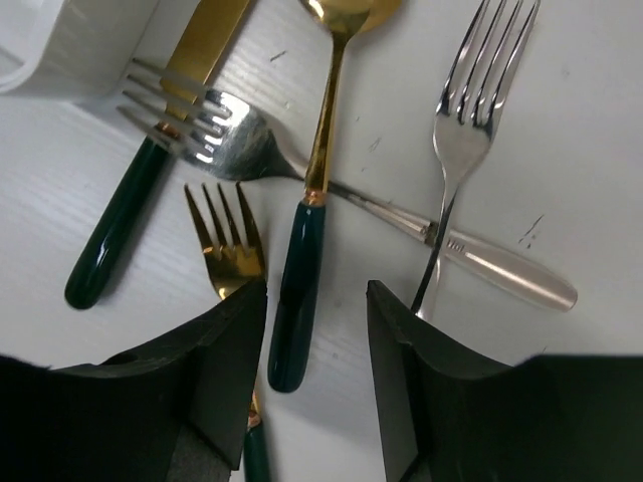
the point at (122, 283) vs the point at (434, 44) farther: point at (122, 283)
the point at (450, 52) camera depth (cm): 14
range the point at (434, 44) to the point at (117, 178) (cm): 13
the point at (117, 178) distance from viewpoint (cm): 15
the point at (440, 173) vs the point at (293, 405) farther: point at (293, 405)
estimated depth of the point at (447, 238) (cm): 15
